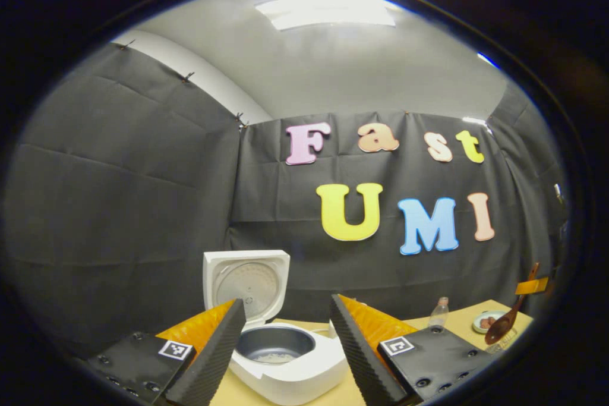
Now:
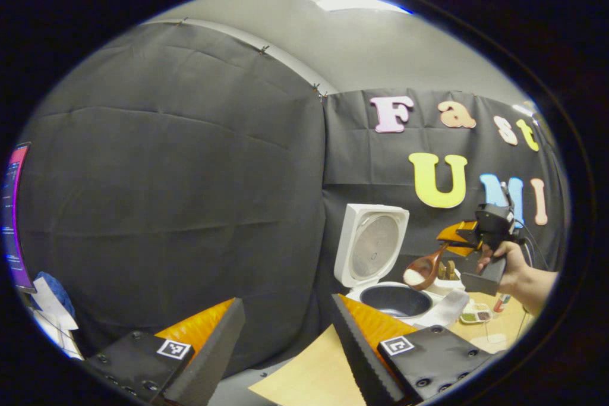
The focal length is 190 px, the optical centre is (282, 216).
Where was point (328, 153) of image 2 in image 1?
[237, 188]
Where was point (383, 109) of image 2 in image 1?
[297, 139]
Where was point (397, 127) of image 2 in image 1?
[309, 158]
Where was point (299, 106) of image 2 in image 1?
[212, 140]
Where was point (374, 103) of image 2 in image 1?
[289, 133]
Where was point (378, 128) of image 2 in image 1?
[288, 160]
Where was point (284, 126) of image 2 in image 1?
[189, 162]
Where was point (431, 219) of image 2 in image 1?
[342, 252]
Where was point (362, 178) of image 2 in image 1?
[266, 213]
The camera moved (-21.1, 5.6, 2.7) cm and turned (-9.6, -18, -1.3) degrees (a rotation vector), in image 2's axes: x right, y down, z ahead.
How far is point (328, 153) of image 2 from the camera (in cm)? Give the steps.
Same point in image 1: (237, 188)
Lens distortion: too large to triangulate
Estimated depth ≈ 115.0 cm
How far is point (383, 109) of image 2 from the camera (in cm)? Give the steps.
Same point in image 1: (297, 139)
Lens distortion: too large to triangulate
Estimated depth ≈ 92.5 cm
